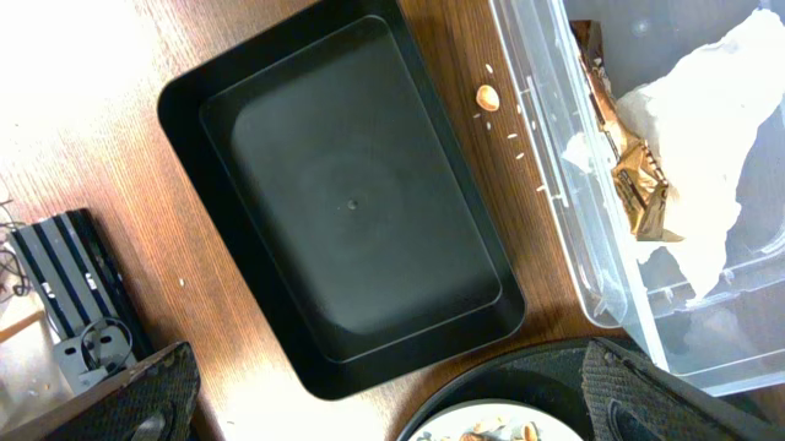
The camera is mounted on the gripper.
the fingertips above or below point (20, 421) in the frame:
Above
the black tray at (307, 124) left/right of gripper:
Left
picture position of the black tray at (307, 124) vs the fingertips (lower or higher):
Higher
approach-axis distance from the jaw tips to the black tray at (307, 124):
24.5 cm
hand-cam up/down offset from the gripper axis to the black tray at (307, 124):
Up: 0.3 cm
